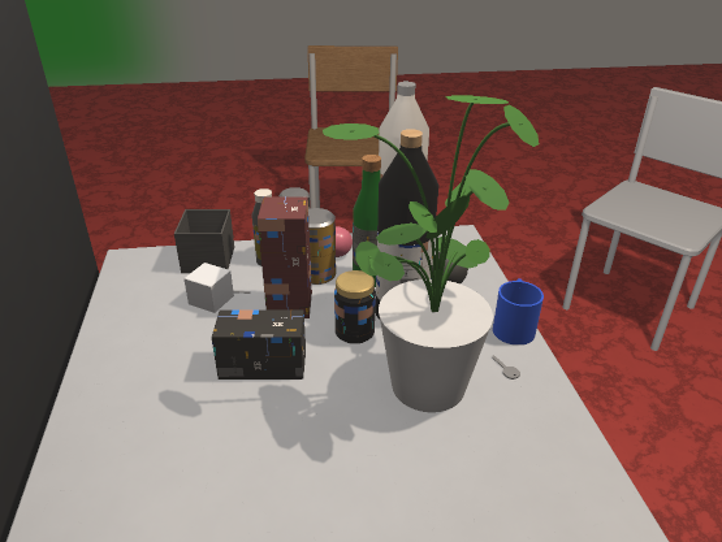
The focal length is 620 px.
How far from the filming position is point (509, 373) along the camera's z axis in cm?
91.1

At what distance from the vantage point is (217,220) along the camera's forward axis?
1.173 meters

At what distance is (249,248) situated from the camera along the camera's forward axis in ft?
3.951

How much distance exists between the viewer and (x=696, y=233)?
2.257 m

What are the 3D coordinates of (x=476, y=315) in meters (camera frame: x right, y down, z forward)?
(0.151, 0.058, 0.812)

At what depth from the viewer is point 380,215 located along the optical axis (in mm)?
922

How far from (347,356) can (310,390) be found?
0.090 m

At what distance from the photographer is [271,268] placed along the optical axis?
96.7 centimetres

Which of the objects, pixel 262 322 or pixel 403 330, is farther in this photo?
pixel 262 322

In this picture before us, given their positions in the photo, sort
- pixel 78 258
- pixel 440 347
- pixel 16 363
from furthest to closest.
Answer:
pixel 78 258 > pixel 16 363 > pixel 440 347

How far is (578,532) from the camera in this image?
0.698 metres

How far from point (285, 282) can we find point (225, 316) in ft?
0.408

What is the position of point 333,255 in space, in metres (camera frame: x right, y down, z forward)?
(-0.048, -0.027, 1.088)

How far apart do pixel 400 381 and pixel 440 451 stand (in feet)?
0.344

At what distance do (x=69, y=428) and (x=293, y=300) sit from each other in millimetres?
367

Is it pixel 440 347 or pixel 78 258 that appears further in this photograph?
pixel 78 258

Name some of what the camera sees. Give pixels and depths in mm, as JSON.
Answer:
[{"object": "jar", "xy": [354, 307], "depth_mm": 923}, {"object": "box", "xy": [259, 345], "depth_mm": 865}, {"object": "cube", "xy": [208, 287], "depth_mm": 1006}, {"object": "mug", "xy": [517, 317], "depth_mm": 942}]

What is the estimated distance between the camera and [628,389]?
223.5cm
